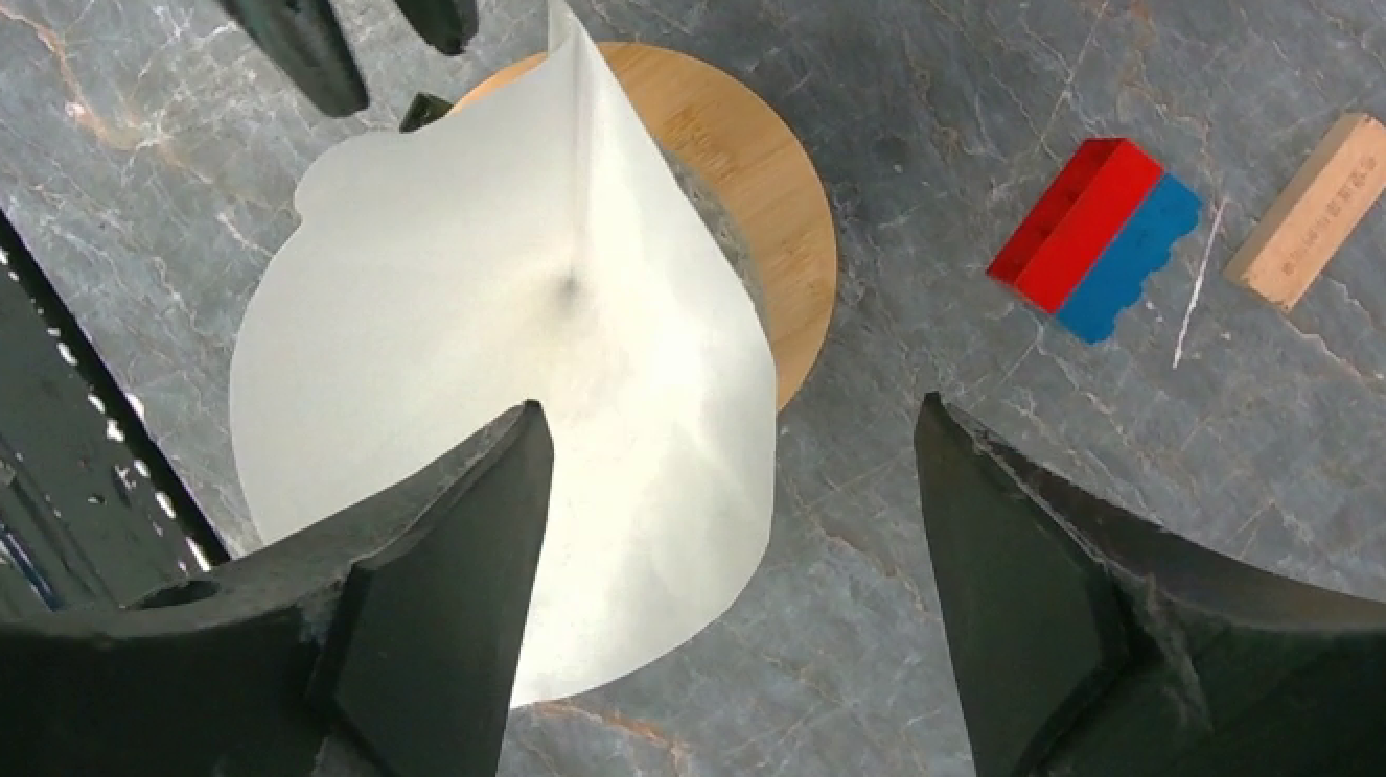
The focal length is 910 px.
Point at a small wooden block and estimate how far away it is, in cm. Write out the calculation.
Position in the image: (1357, 159)
Endpoints: (1255, 291), (1383, 125)
Size in pixels = √((1383 − 1255)² + (291 − 125)²) = 210 px
Real size ≈ 7.5 cm
Depth = focal length × real size / size in pixels = 910 × 7.5 / 210 = 32.5 cm
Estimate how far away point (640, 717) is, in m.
0.37
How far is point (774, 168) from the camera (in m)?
0.24
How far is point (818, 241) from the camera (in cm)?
24.5
